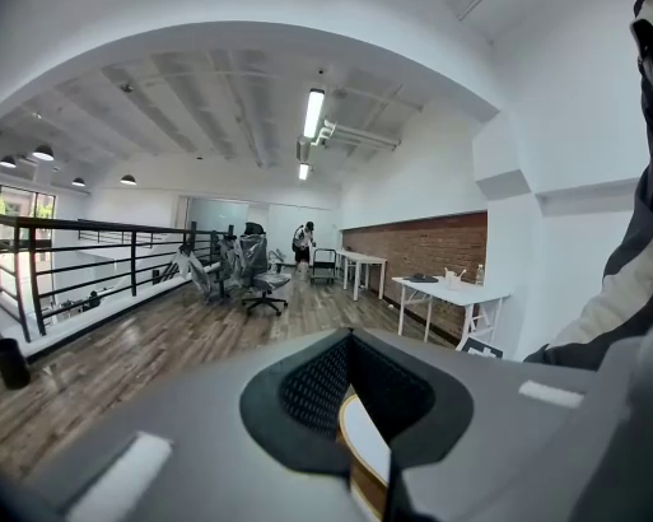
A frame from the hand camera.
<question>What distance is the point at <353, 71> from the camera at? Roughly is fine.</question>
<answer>181 cm</answer>
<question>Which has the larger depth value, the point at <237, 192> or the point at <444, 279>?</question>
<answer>the point at <237, 192></answer>
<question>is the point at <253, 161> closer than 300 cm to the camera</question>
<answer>no</answer>
